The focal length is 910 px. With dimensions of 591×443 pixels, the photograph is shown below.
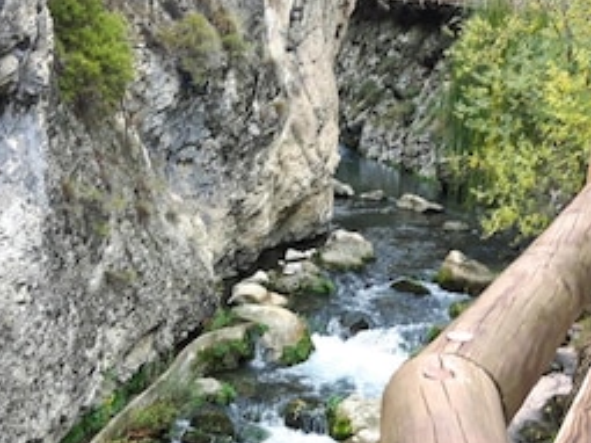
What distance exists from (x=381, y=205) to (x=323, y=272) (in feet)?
24.7

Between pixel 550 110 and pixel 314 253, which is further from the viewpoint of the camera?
pixel 314 253

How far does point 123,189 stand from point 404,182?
17506mm

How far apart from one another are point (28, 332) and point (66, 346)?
2.19ft

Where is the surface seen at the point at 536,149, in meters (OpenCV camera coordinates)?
(4.17, -1.25, 15.78)

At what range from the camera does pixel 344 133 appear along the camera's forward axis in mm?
33939

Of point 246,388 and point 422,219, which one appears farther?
point 422,219

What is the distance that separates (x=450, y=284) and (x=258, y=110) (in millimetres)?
4661

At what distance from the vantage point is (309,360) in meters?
13.2

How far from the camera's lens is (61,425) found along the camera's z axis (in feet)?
30.9

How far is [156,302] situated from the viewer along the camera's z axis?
11419 mm

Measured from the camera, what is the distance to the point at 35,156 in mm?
9334

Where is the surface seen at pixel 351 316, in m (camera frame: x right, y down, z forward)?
(0.89, 1.51, 14.56)

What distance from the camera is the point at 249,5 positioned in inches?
621

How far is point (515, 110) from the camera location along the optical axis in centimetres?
1780

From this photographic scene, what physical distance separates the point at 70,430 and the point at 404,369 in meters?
8.88

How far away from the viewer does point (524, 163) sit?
15400 millimetres

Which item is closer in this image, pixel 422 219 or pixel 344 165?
pixel 422 219

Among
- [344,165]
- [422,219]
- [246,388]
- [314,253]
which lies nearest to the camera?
[246,388]

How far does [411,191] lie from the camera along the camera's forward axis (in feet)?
86.4

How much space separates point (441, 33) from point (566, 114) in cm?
1861

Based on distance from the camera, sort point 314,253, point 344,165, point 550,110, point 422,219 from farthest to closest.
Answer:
point 344,165 → point 422,219 → point 314,253 → point 550,110

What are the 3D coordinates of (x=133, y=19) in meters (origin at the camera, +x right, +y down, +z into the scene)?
(-2.30, -2.86, 12.76)
